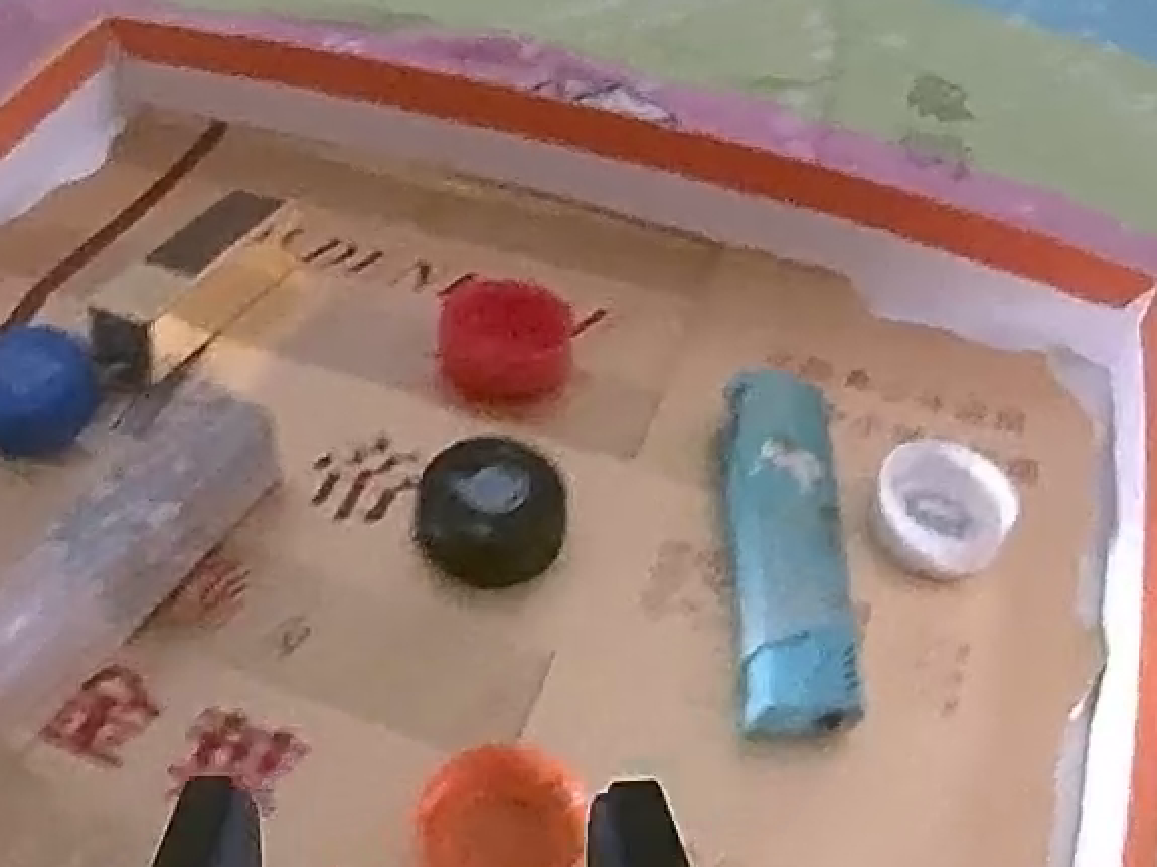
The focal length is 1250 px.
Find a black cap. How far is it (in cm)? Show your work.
Pixel: (491, 505)
Opposite edges: (490, 435), (490, 592)
Apparent size = 592 - 435 = 157 px
True size ≈ 3.2 cm
Distance = focal length * true size / apparent size = 1250 * 3.2 / 157 = 25.5 cm
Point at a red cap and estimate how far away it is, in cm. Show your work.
Pixel: (514, 338)
Opposite edges: (435, 337), (575, 352)
Apparent size = sqrt((575 - 435)^2 + (352 - 337)^2) = 141 px
True size ≈ 3.1 cm
Distance = focal length * true size / apparent size = 1250 * 3.1 / 141 = 27.5 cm
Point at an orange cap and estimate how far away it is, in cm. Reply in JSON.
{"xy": [498, 833], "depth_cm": 20.3}
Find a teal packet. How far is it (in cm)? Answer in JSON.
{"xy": [781, 578], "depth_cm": 22.8}
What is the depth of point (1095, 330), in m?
0.275
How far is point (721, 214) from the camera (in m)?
0.305
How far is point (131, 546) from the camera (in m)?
0.225
